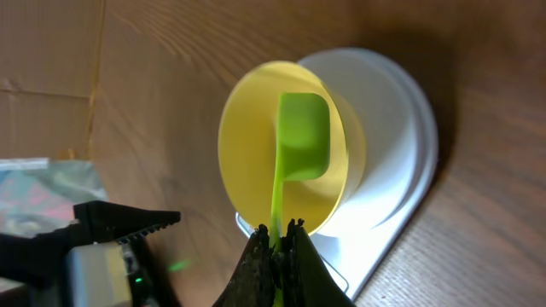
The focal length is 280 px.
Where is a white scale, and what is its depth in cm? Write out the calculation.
Location: (357, 72)
Opposite edges: (365, 49), (378, 261)
Size in pixels = √((378 - 365)² + (261 - 49)²) = 212 px
True size ≈ 15.6 cm
Distance = focal length × true size / size in pixels = 280 × 15.6 / 212 = 20.6 cm
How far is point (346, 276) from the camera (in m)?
0.220
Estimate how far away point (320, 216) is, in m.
0.188
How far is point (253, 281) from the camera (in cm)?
6.5
